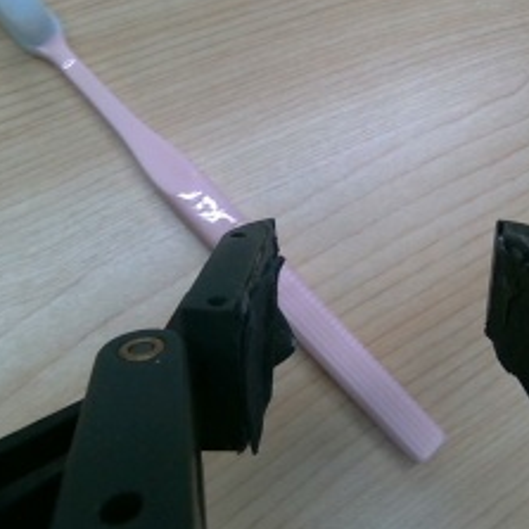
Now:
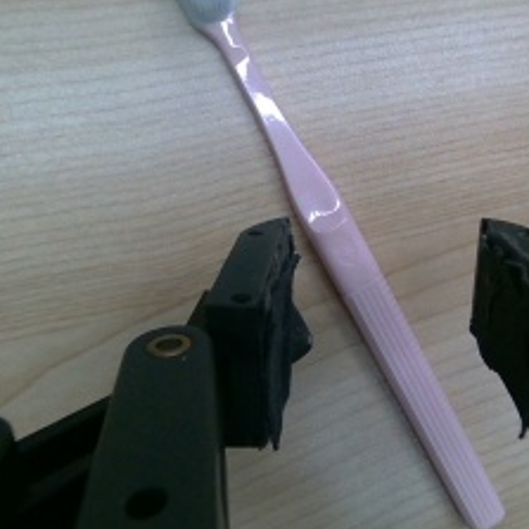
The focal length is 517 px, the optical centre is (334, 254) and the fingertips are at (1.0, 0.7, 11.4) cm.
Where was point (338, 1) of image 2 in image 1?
[156, 11]
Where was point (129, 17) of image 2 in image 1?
out of view
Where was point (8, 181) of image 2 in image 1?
out of view
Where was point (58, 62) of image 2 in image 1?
out of view
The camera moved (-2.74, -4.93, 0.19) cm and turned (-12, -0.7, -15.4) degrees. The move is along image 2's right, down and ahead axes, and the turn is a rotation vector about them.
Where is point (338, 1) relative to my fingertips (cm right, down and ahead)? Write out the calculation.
In image 1: (156, 11)
Lens distortion: small
With the camera's turn undone = (156, 11) rotated by (12, 0.7, 15.4) degrees = (234, -182)
Parallax in y = -182 − 1 = -183 px
Pixels from centre = -182 − 254 = -436 px
Depth = (focal length × move down − pixels from centre × move ahead) ÷ parallax = (517 × (-4.93) − (-436) × 0.19) ÷ (-183) = (-2548.81 − (-82.84)) ÷ (-183) = -2465.97 ÷ (-183) = 13.5 cm
Right of the camera = (x − centre x) × depth ÷ focal length = (338 − 334) × 13.5 ÷ 517 = 0.1 cm
Down from the camera = (y − centre y) × depth ÷ focal length = (1 − 254) × 13.5 ÷ 517 = -6.6 cm
From the fingertips = (right, down, depth) − fingertips = (0.1, -6.6, 13.5) − (1.0, 0.7, 11.4) = (-0.9, -7.3, 2.1) cm
Would the fingertips close on that exact spot? no
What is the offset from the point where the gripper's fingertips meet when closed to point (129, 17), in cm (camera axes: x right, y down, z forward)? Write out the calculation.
In image 1: out of view, so can't triangulate
Depth ≈ 12.3 cm
Right of the camera = (x − centre x) × depth ÷ focal length = (129 − 334) × 12.3 ÷ 517 = -4.9 cm
Down from the camera = (y − centre y) × depth ÷ focal length = (17 − 254) × 12.3 ÷ 517 = -5.6 cm
From the fingertips = (right, down, depth) − fingertips = (-4.9, -5.6, 12.3) − (1.0, 0.7, 11.4) = (-5.9, -6.3, 0.9) cm
Would the fingertips close on that exact spot? no
